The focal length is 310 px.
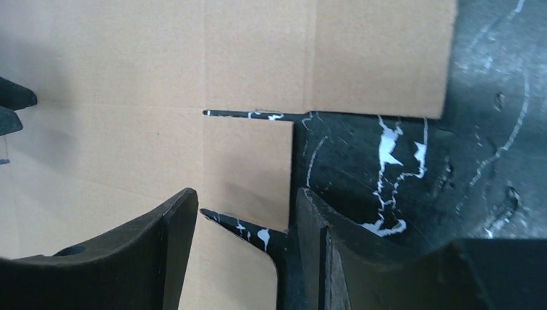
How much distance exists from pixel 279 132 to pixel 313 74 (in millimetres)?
31

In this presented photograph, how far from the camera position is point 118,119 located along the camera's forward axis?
21.1 centimetres

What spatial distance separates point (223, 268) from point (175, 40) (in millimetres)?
135

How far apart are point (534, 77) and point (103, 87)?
0.23 meters

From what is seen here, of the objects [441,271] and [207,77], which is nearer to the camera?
[441,271]

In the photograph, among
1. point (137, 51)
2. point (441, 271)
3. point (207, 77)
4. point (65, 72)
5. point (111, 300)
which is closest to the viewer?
point (441, 271)

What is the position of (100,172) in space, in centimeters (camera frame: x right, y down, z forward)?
(-13.0, 1.3, 22.9)

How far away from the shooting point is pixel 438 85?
4.74 inches

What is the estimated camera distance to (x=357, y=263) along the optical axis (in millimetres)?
61

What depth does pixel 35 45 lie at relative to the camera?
0.821 ft

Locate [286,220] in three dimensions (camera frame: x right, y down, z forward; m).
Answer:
(0.006, 0.033, 0.159)

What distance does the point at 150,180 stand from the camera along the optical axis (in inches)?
8.00

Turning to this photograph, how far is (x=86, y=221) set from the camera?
0.811 ft

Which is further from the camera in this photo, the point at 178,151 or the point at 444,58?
the point at 178,151

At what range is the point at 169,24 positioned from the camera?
0.18 m

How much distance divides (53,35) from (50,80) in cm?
3.5

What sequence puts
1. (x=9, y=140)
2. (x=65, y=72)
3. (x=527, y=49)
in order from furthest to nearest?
(x=9, y=140) > (x=65, y=72) > (x=527, y=49)

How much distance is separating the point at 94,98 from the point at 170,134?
0.08m

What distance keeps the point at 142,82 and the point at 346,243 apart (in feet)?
0.55

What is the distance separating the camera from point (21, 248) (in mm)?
314

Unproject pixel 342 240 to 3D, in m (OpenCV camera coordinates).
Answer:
(0.018, 0.023, 0.083)

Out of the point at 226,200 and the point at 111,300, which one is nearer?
the point at 111,300

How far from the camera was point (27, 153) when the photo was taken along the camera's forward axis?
0.28 meters
